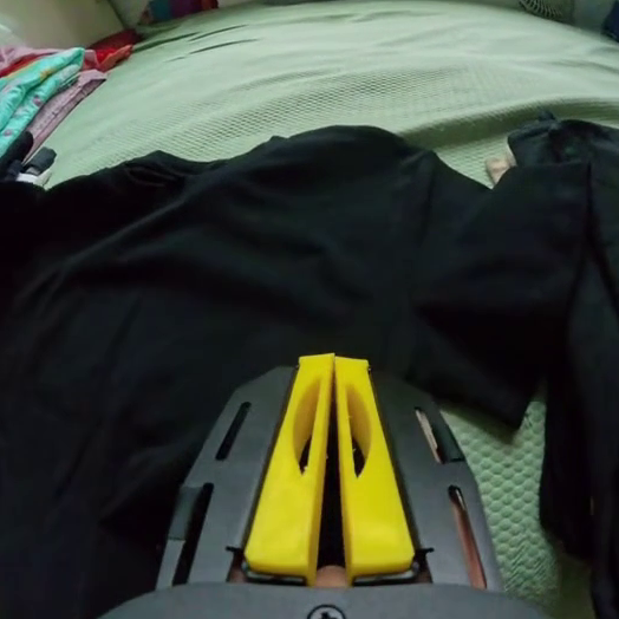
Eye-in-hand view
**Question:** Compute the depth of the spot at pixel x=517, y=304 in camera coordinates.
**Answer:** Roughly 6.1 inches from the viewpoint.

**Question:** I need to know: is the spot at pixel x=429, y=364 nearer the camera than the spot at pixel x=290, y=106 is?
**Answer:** yes

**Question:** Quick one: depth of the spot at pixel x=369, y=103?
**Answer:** It's about 13.1 inches away.

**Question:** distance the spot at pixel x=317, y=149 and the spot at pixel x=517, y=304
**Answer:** Straight line: 7.5 inches.

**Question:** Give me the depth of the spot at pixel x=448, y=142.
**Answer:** Depth: 10.2 inches.

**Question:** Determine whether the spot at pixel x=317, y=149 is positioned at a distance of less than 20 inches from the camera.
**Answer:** yes

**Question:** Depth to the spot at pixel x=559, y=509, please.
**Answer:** 4.3 inches, roughly.

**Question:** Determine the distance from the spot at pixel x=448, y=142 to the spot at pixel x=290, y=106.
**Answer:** I get 7.4 inches.

